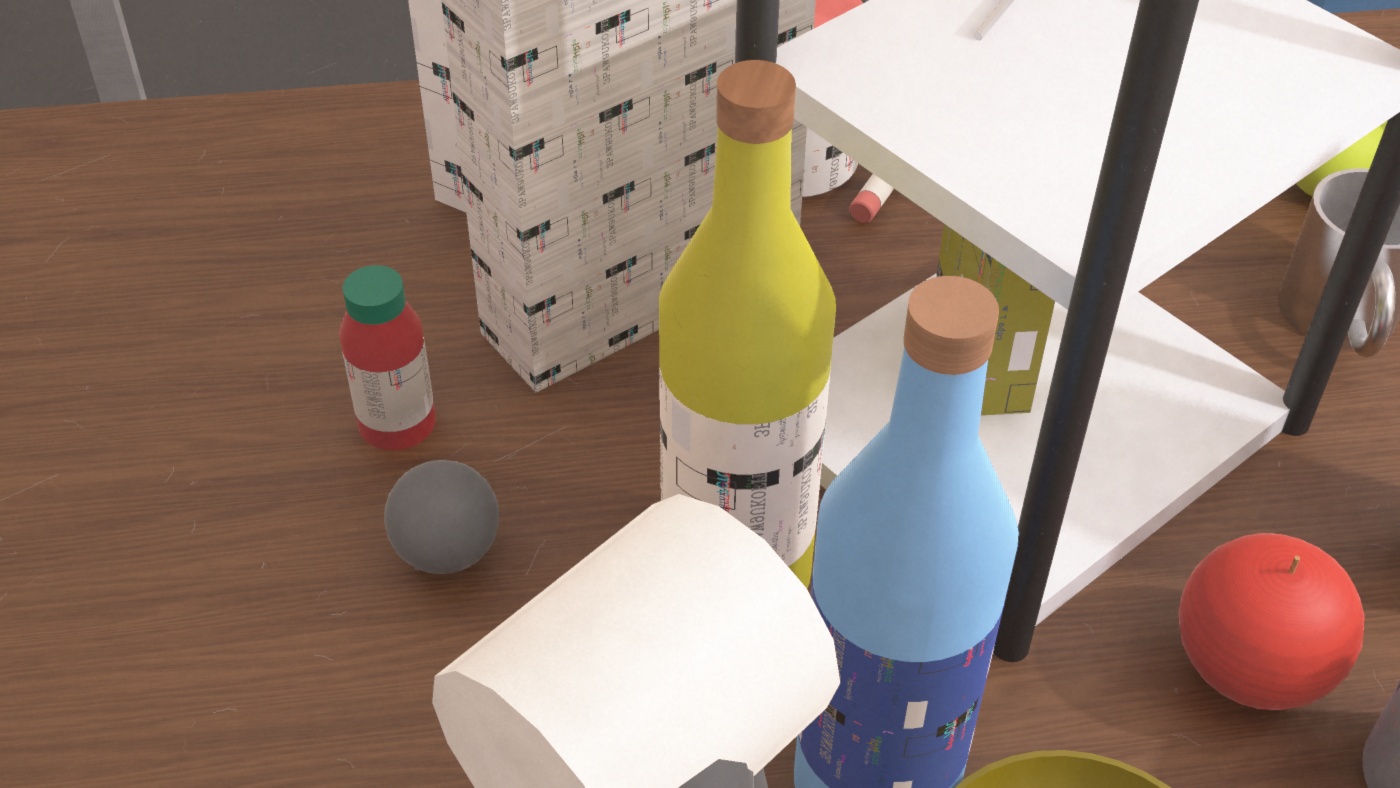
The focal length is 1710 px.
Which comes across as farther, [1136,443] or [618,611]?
[1136,443]

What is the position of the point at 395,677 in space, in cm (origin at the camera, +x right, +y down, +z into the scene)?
(-14.6, 13.6, 82.0)

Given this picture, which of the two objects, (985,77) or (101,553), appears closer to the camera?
(985,77)

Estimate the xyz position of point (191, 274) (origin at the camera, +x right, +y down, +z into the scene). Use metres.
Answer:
(-0.301, -0.071, 1.012)

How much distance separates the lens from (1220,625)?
30.49 inches

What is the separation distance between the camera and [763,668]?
1.269 feet

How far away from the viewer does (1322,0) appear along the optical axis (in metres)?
2.415

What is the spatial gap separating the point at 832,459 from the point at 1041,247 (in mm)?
243

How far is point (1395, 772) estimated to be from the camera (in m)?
0.751

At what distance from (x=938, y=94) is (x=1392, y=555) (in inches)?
13.95

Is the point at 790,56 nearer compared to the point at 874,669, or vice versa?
the point at 874,669

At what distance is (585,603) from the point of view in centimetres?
38.5

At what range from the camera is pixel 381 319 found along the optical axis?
2.811 feet

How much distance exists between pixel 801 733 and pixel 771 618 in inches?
14.54

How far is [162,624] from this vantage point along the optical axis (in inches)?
33.05

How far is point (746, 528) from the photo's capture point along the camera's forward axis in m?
0.398

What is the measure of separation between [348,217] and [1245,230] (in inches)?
21.69
